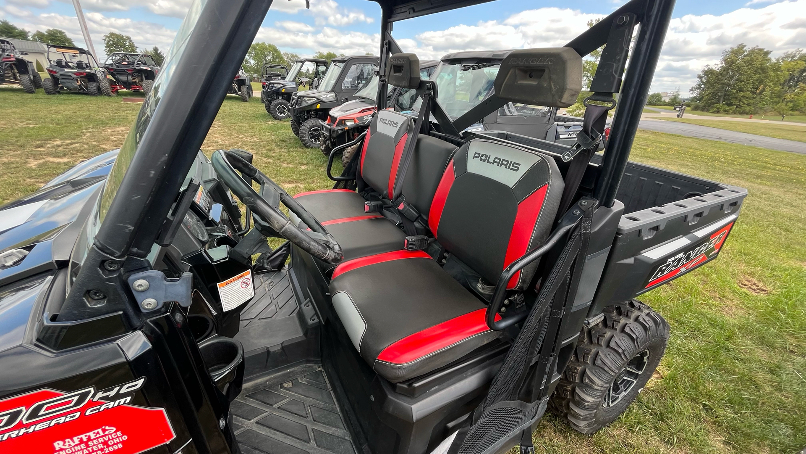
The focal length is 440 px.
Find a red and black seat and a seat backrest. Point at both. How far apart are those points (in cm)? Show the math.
Red and black seat: at (475, 234), depth ≈ 146.9 cm
Seat backrest: at (495, 207), depth ≈ 140.7 cm
Offset across the image ≈ 10.5 cm
Depth offset = 146.9 - 140.7 = 6.2 cm
Straight-line distance = √(offset across the image² + depth offset²) = √(10.5² + 6.2²) = 12.2 cm
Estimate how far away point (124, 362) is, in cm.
78.9
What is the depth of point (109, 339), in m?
0.783
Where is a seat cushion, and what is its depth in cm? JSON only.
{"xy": [406, 313], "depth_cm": 131.4}
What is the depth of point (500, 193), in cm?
140.2
